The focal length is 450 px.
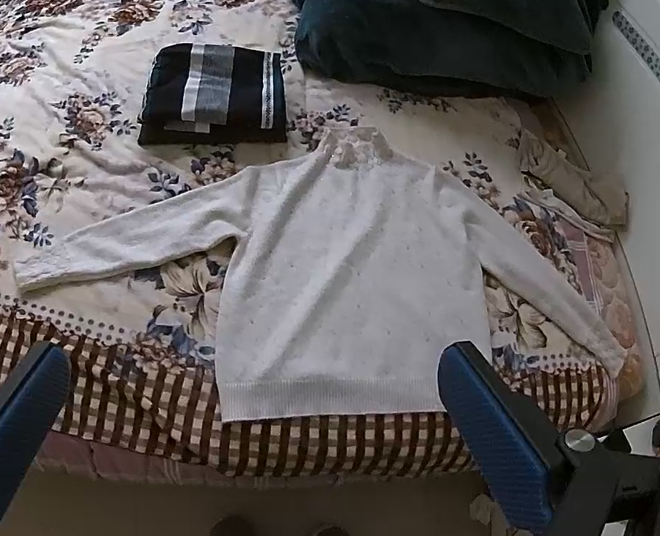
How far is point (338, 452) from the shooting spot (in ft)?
1.948

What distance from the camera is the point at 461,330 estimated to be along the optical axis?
0.677 metres

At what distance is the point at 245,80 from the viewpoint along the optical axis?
2.598 ft

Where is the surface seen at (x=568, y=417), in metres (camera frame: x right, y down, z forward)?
(0.393, 0.251, 0.631)

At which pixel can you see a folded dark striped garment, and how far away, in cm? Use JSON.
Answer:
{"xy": [214, 95], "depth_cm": 75.8}

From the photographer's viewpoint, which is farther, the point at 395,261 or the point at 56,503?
the point at 56,503

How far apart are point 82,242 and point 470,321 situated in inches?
25.04

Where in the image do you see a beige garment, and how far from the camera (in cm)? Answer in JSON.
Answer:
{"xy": [573, 184], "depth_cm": 81.6}

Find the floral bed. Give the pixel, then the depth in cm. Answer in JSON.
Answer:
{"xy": [72, 96], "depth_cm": 80.6}

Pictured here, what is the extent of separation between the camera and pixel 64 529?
1.035 metres

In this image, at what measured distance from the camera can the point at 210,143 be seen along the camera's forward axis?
30.62 inches

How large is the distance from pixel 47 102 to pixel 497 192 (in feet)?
3.143

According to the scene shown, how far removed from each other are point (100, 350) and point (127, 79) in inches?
23.99

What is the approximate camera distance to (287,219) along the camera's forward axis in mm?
722

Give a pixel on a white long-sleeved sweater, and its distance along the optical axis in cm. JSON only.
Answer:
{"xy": [350, 272], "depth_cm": 69.4}

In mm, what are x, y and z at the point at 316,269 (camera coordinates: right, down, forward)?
(-21, 2, 689)

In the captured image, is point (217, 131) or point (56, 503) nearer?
point (217, 131)

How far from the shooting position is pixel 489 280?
728 millimetres

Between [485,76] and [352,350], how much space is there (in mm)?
641

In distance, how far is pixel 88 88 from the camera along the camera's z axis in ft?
2.692
